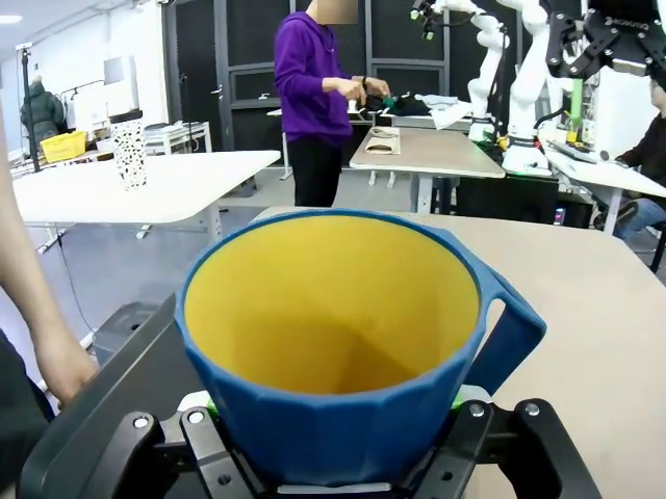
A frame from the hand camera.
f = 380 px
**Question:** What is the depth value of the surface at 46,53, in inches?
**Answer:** Approximately 158.6 in.

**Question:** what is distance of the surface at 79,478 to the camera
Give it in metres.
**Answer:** It's 0.168 m away.

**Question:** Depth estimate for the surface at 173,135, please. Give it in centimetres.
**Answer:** Estimated at 322.0 cm.

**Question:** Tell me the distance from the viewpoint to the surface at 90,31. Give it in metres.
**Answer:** 4.021 m or so.

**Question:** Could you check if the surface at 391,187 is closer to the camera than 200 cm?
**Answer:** No

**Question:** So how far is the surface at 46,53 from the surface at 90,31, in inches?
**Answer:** Somewhere around 36.0 in.

